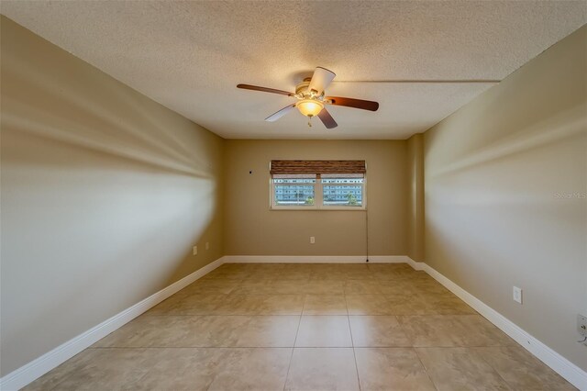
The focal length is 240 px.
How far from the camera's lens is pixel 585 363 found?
1.49 m

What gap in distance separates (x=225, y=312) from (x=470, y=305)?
2.61 meters

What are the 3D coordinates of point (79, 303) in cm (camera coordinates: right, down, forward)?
(-164, 83, 187)

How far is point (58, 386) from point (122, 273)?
0.87 metres

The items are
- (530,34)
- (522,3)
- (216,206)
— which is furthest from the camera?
(216,206)

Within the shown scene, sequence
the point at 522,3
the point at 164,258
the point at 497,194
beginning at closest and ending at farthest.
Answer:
1. the point at 522,3
2. the point at 497,194
3. the point at 164,258

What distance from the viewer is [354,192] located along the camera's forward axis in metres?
4.49

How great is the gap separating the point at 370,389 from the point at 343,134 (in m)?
3.36

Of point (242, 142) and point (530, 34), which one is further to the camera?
point (242, 142)

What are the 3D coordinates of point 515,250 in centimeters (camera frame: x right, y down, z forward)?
(184, 45, 202)

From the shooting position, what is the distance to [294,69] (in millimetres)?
1982

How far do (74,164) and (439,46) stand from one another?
110 inches

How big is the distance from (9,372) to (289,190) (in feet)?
12.1

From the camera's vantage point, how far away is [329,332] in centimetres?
213

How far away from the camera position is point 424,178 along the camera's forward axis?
3.90 metres

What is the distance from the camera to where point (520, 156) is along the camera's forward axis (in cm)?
197

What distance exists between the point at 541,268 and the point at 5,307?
3542 mm

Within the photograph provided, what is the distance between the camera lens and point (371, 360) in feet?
5.80

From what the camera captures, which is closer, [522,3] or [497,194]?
[522,3]

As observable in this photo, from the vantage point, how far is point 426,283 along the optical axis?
3.33m

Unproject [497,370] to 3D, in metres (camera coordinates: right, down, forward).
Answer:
(1.40, 1.19, 1.67)

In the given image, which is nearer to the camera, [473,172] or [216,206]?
[473,172]

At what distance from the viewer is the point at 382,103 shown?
2707 millimetres
